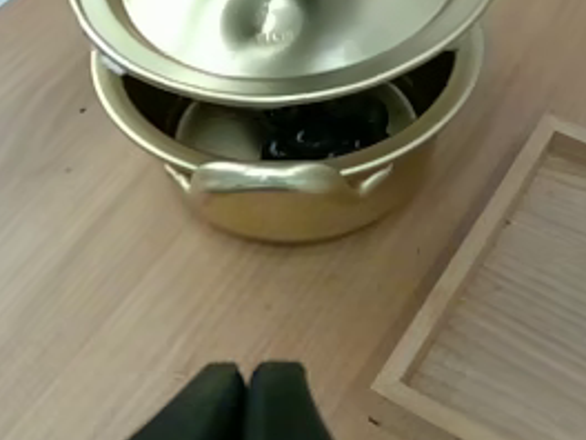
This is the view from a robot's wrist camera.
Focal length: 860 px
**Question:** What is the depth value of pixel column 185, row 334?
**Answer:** about 362mm

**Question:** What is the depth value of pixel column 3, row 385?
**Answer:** about 354mm

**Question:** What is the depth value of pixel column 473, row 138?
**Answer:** about 415mm

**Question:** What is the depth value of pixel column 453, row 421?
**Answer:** about 305mm

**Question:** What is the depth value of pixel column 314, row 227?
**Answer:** about 364mm

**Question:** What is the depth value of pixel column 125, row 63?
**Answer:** about 312mm

